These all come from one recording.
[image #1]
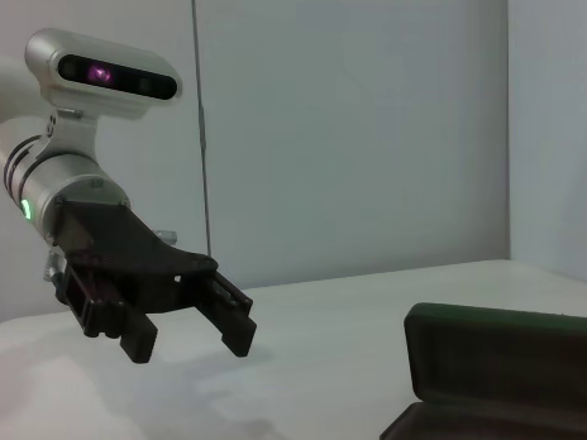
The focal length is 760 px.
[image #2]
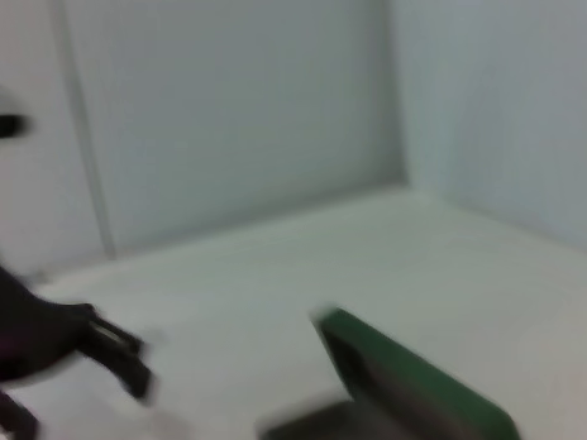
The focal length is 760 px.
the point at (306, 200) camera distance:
38.1 inches
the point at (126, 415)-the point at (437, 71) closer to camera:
The point at (126, 415)
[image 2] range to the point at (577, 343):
21.5 inches
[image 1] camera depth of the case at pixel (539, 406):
19.5 inches
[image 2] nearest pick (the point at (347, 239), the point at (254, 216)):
The point at (347, 239)
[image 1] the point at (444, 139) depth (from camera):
38.5 inches
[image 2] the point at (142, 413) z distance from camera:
21.6 inches
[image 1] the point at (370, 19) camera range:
36.0 inches
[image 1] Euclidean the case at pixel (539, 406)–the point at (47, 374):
15.9 inches
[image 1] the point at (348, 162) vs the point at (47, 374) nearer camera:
The point at (47, 374)
